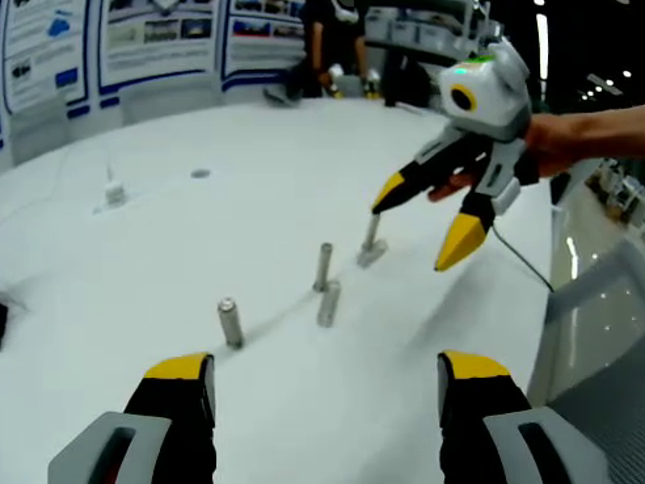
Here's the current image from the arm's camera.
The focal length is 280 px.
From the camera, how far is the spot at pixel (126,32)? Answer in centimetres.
110.8 centimetres.
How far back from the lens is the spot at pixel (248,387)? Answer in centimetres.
20.1 centimetres.
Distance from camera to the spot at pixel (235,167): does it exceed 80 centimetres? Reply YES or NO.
NO.
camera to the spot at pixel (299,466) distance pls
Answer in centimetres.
15.3 centimetres.
